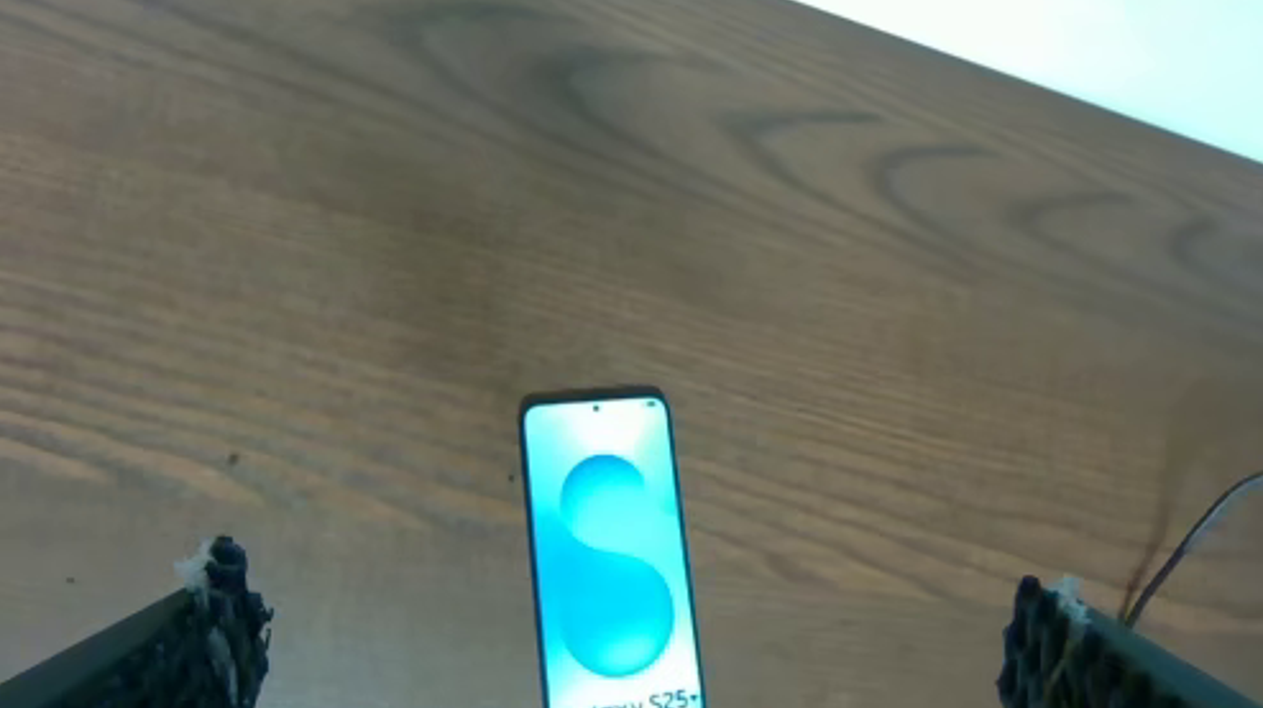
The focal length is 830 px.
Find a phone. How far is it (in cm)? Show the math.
Pixel: (619, 653)
Opposite edges: (532, 574), (687, 561)
Size in the image = √((687 − 532)² + (574 − 561)²) = 156 px
Real size ≈ 7.5 cm
Depth = focal length × real size ÷ size in the image = 830 × 7.5 ÷ 156 = 39.9 cm
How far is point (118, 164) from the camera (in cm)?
37.8
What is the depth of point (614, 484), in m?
0.402
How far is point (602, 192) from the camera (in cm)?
44.9
